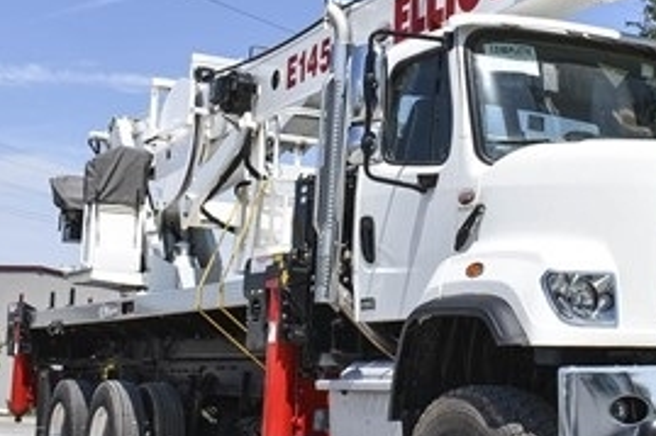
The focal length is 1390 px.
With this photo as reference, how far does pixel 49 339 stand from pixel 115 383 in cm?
311

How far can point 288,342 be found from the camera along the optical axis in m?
9.00

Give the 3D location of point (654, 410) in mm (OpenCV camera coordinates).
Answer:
(1408, 836, 5917)

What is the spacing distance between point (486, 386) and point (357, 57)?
244 centimetres

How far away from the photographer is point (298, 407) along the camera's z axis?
9.07m

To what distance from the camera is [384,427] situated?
771 cm

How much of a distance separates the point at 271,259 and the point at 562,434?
3793mm

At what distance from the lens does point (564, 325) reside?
624 centimetres

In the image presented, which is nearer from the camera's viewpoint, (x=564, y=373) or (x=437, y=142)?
(x=564, y=373)

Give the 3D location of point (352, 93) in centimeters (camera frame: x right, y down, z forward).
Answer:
(15, -75, 841)

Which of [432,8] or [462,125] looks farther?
[432,8]

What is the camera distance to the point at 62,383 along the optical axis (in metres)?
14.0

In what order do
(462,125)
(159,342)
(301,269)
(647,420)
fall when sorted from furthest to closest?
(159,342)
(301,269)
(462,125)
(647,420)

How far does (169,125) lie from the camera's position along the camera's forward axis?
43.8 feet

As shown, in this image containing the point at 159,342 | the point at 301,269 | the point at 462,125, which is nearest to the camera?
the point at 462,125

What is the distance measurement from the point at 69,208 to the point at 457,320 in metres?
8.40

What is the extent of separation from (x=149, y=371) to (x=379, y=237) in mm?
5479

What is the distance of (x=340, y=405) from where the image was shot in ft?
27.2

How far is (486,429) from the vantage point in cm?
650

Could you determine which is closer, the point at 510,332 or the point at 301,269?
the point at 510,332

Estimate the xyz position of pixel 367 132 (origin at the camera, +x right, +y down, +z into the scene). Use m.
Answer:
(0.22, -0.49, 7.91)

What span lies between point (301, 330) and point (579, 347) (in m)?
2.93

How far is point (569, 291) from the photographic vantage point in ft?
20.8
